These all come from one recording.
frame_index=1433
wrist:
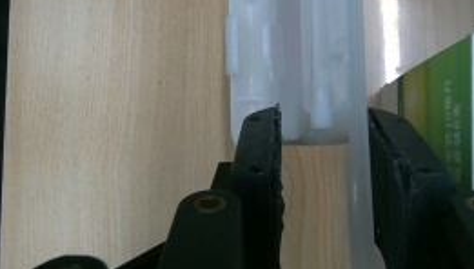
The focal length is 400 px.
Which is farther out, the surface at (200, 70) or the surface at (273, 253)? the surface at (200, 70)
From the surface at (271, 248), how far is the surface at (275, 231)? 0.3 cm
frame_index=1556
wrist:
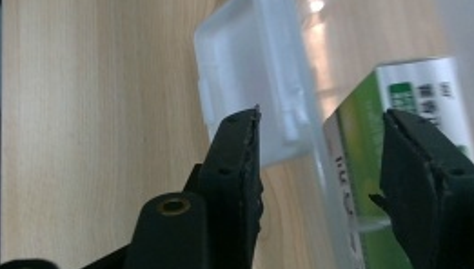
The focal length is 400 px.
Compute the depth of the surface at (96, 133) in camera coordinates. 22.7 cm
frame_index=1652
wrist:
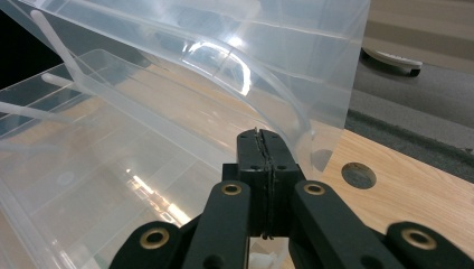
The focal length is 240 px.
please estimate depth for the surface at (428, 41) 105.0 cm
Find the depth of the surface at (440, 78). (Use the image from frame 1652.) 152.5 cm
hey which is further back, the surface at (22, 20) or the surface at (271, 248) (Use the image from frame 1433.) the surface at (22, 20)
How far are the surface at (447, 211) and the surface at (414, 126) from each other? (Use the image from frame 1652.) 113.7 cm
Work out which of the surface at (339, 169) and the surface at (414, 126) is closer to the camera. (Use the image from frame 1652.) the surface at (339, 169)
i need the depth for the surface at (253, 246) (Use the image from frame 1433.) 7.8 cm
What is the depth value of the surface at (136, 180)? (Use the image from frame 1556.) 22.1 cm
